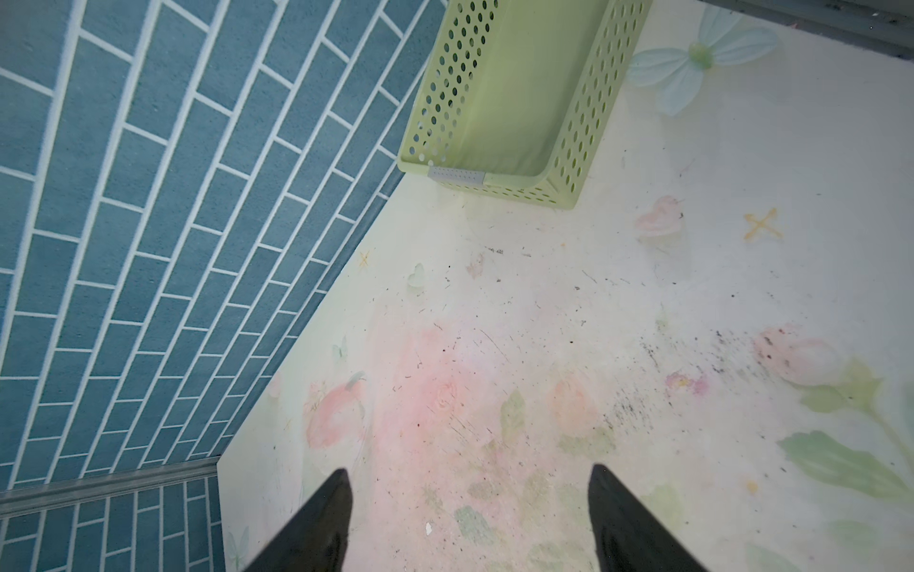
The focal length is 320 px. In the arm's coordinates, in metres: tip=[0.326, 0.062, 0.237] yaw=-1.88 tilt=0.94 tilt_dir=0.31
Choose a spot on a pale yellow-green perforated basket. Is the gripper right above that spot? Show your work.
Pale yellow-green perforated basket: pixel (509, 99)
Going straight down, the gripper lands at: (632, 418)
Error right in the picture ≈ -0.099 m
Error up in the picture ≈ 0.350 m
Picture right, in the arm's axes = (cos(yaw), sin(yaw)) = (cos(-1.88), sin(-1.88)) = (-0.304, -0.953)
Picture up, in the arm's axes = (-sin(yaw), cos(yaw)) = (0.953, -0.304)
Move = error right · picture right + error up · picture up = -0.099 · (-0.304, -0.953) + 0.350 · (0.953, -0.304) = (0.364, -0.012) m
Goal = tip + move = (0.326, 0.062) + (0.364, -0.012) = (0.690, 0.050) m
Length of the move = √(0.364² + (-0.012)²) = 0.364 m
Lined up (within 0.02 m)? 0.364 ≥ 0.02, so no
